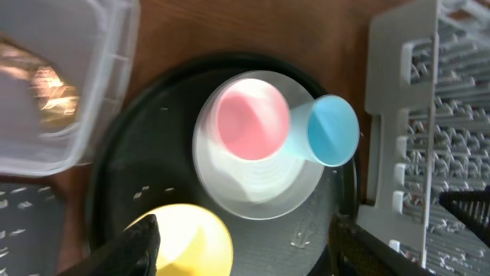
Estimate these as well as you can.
### If the goal is to get the black tray located at x=145, y=156 farther from the photo's vertical midline, should I tap its right or left side?
right

### Does the left side of the frame lie nearer to the black tray located at x=145, y=156 than the right side does?
yes

